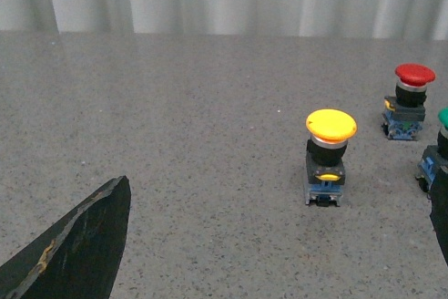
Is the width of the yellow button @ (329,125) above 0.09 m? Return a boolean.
false

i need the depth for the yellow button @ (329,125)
27.4 cm, roughly.

